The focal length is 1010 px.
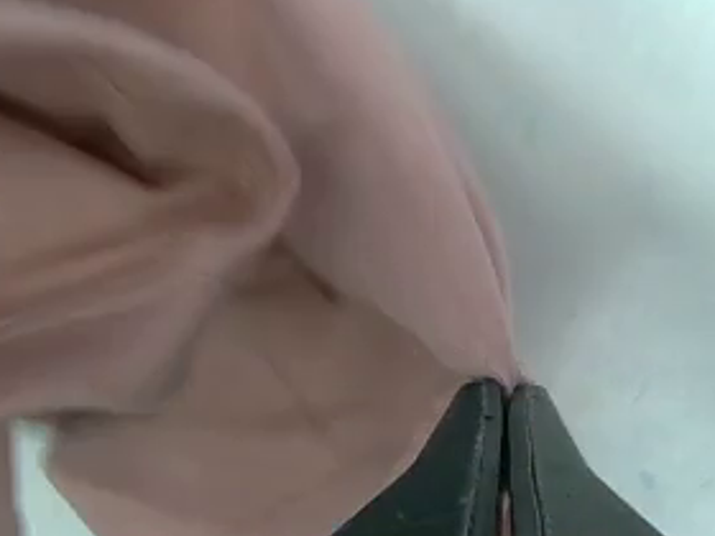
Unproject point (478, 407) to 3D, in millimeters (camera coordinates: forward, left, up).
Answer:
(133, -16, -19)

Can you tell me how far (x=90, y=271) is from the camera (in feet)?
0.634

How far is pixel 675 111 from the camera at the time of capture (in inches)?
11.57

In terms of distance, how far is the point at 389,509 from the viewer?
0.097m

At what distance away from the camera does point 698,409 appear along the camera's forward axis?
12.04 inches

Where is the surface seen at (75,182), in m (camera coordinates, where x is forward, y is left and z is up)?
(0.198, 0.052, 0.016)

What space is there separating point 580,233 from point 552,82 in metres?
0.047

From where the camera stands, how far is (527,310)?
0.320 m

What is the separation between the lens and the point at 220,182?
0.648 ft

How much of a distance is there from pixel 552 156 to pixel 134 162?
150mm

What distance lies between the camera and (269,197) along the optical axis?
19.6 cm

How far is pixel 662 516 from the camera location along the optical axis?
316 millimetres

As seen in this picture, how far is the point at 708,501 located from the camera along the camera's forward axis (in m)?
0.309

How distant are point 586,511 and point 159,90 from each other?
124mm

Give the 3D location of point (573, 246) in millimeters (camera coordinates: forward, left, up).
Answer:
(312, -68, 7)

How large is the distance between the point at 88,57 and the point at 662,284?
0.616 ft
